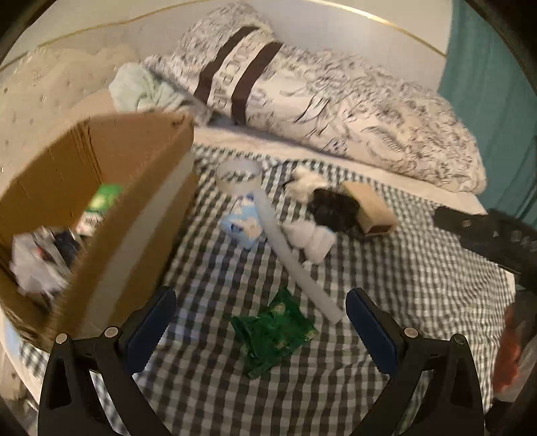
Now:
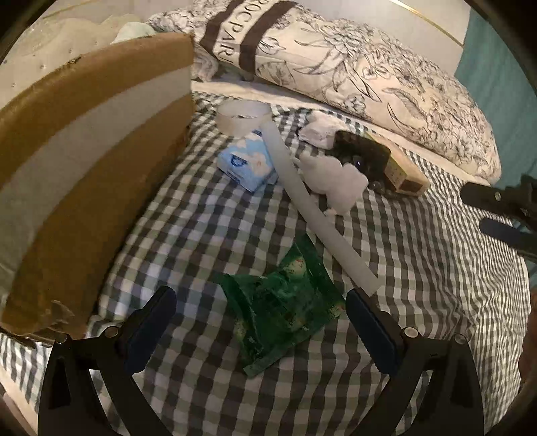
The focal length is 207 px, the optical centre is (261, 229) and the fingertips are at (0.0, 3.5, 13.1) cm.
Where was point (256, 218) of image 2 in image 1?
[252, 271]
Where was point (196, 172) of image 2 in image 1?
[205, 234]
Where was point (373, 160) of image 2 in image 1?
[346, 210]
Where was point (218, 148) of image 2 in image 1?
[219, 209]
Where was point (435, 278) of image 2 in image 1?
[397, 305]
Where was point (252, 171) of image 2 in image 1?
[247, 234]
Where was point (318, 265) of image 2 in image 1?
[294, 306]
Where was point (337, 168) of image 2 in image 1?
[311, 230]
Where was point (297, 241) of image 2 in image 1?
[280, 291]
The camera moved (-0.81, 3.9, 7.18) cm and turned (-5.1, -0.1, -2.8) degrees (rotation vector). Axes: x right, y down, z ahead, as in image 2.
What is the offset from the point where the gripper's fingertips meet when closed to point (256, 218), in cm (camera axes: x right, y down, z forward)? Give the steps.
Same point in image 1: (252, 271)
Lens distortion: small
Corrected for the turn = (252, 271) rotated by (5.1, 0.1, 2.8) degrees = (251, 252)
Parallax in y = 252 - 218 = 34 px
Pixels from centre = 252 - 229 = 23 px
Depth = (focal length · move down - pixels from centre · move ahead) / parallax = (207 · 3.9 - 23 · 7.18) / 34 = (807.3 - 165.14) / 34 = 642.16 / 34 = 18.9 cm
Right of the camera = (x - centre x) · depth / focal length = (256 - 261) · 18.9 / 207 = -0.5 cm
Down from the camera = (y - centre y) · depth / focal length = (218 - 229) · 18.9 / 207 = -1.0 cm
Offset = (right, down, depth) - fingertips = (-0.5, -1.0, 18.9) - (0.0, 3.5, 13.1) = (-0.5, -4.5, 5.8) cm
Would the fingertips close on that exact spot? no
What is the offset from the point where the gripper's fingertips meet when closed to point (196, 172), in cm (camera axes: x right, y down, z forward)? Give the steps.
Same point in image 1: (205, 234)
Lens distortion: too large to triangulate
Estimated depth ≈ 20.6 cm
Right of the camera ≈ -6.8 cm
Down from the camera ≈ -6.1 cm
Offset = (right, down, depth) - fingertips = (-6.8, -6.1, 20.6) - (0.0, 3.5, 13.1) = (-6.8, -9.6, 7.5) cm
Would the fingertips close on that exact spot? no
